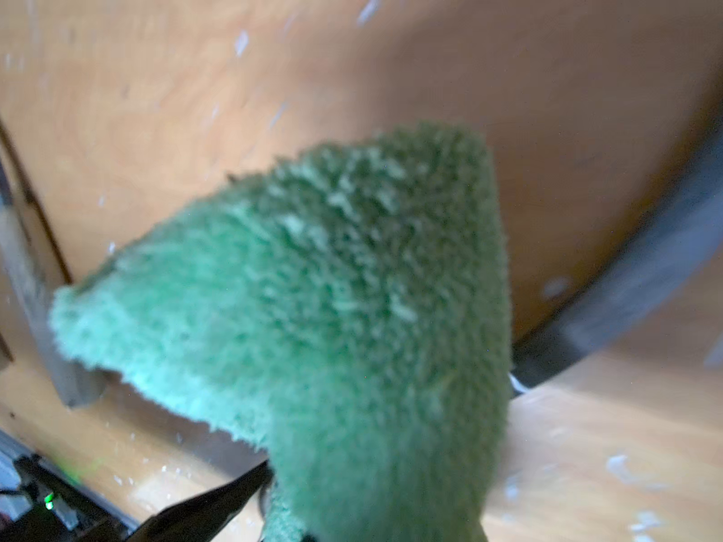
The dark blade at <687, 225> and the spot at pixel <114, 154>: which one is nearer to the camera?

I'd say the dark blade at <687, 225>.

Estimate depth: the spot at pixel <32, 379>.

Around 31 centimetres.

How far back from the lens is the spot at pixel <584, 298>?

Maybe 8 centimetres.

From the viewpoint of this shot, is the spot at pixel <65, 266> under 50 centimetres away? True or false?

True.

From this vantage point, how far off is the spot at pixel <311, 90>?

Looks like 10 centimetres.

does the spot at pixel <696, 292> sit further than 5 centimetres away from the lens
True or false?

True.

